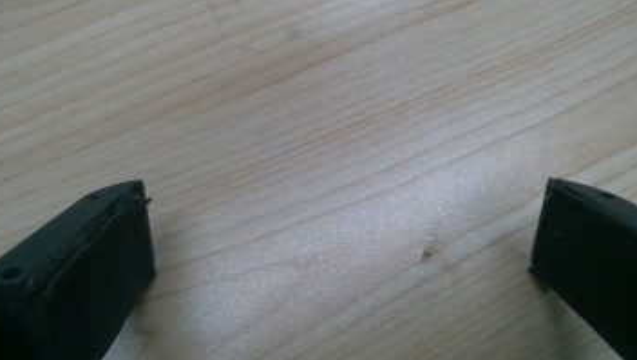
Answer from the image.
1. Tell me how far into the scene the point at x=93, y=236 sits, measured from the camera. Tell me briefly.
Estimated at 6.7 centimeters.
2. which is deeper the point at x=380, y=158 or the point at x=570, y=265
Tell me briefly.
Farther: the point at x=380, y=158
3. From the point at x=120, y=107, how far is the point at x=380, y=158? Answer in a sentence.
My estimate is 8.0 centimeters.
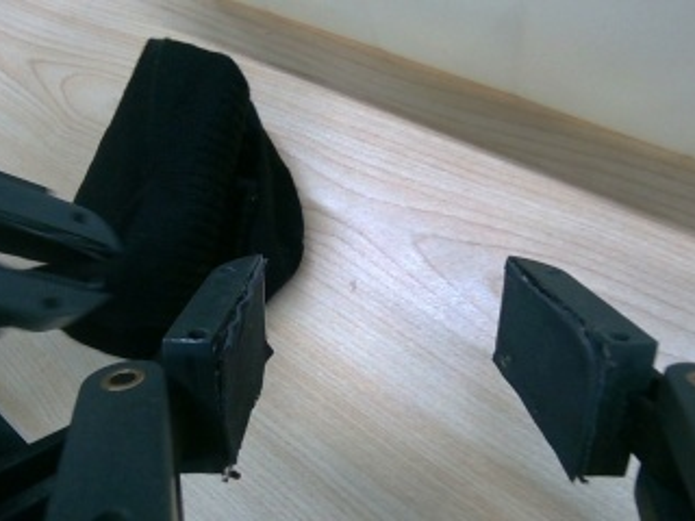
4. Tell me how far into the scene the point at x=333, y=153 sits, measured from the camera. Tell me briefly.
Estimated at 18.1 centimeters.
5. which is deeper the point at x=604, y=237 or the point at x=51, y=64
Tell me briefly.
Farther: the point at x=51, y=64
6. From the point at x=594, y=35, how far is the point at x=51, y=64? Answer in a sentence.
My estimate is 24.9 centimeters.
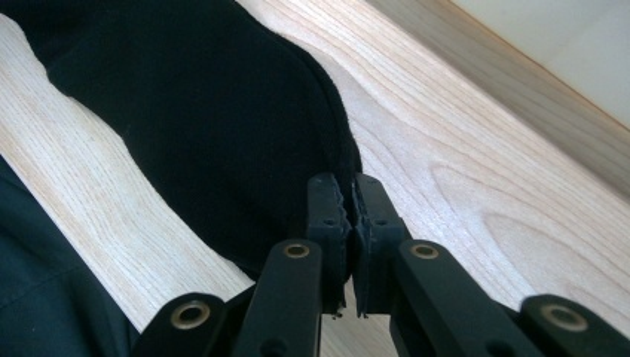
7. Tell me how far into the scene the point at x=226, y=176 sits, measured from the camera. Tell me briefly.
Estimated at 12.0 centimeters.
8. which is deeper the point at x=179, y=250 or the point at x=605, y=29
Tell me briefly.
Farther: the point at x=179, y=250
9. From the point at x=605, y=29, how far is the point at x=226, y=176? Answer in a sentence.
My estimate is 13.6 centimeters.
